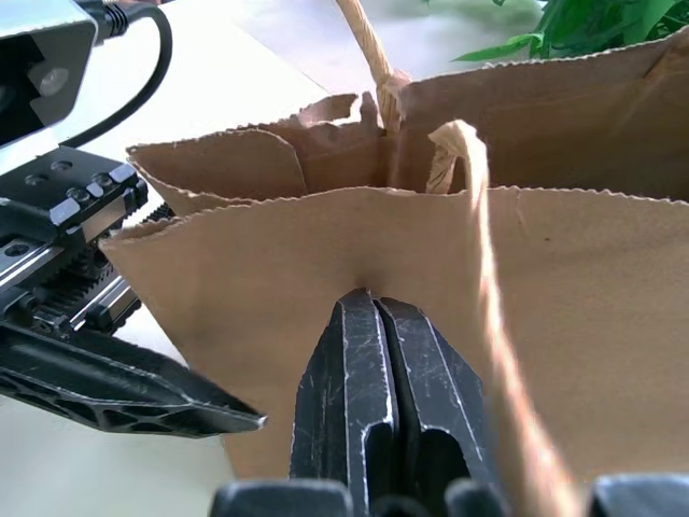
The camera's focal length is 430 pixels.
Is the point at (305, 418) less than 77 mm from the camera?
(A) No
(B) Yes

(B)

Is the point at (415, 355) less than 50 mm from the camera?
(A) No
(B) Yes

(A)

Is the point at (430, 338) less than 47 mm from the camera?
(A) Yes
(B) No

(B)

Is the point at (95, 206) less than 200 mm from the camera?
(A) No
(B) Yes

(B)

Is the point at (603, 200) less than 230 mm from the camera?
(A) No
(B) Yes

(B)

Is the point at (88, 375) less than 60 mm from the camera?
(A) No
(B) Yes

(A)

